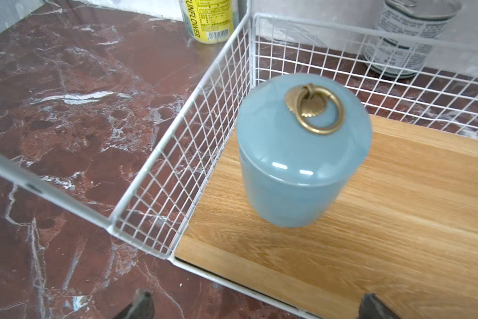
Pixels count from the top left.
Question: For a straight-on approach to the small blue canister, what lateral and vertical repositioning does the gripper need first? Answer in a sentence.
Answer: That's 2.2 cm right and 6.8 cm up.

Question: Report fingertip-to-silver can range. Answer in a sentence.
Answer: The silver can is 29.4 cm away.

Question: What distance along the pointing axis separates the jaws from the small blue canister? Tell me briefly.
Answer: 3.7 cm ahead.

